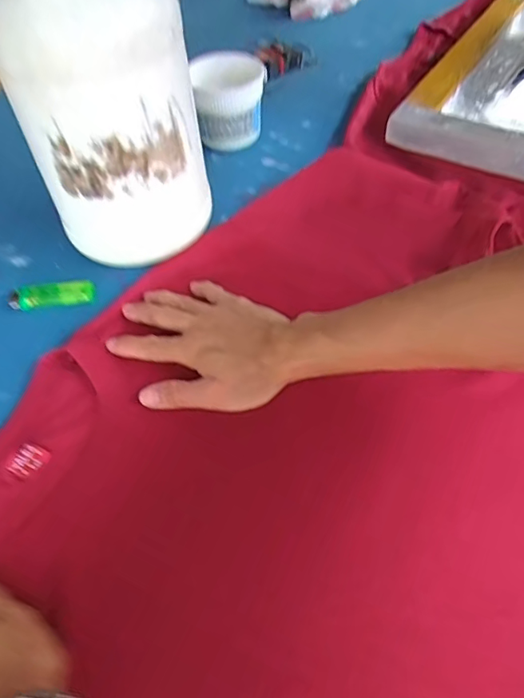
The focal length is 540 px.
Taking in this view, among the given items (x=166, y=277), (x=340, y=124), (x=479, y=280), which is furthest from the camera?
(x=340, y=124)

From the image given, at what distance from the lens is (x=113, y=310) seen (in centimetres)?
49.9

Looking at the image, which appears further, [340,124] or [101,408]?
[340,124]

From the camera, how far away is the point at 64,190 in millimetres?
478

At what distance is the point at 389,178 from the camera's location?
1.810 ft

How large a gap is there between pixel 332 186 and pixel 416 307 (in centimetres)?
26.7

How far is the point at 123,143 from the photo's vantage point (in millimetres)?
439

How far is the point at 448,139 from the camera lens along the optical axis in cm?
59.9

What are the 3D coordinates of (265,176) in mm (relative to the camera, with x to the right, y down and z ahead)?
(4, -198, 625)

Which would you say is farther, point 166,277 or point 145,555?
point 166,277

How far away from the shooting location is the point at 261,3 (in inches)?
36.80

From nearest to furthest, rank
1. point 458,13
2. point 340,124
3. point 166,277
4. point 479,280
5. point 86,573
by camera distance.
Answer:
point 479,280 < point 86,573 < point 166,277 < point 340,124 < point 458,13

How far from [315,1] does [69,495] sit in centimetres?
84.1

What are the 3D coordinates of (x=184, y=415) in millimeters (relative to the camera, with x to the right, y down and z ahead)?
(-61, 53, 421)

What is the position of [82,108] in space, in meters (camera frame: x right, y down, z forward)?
(-0.134, -0.179, 0.410)

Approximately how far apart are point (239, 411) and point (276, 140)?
15.87 inches

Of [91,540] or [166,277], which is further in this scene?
[166,277]

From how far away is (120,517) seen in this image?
1.241 feet

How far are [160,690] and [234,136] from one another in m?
0.561

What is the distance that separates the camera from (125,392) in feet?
1.437

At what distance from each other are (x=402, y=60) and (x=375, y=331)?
1.766ft

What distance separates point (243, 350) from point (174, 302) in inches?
4.00

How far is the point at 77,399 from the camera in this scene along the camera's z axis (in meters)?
0.434
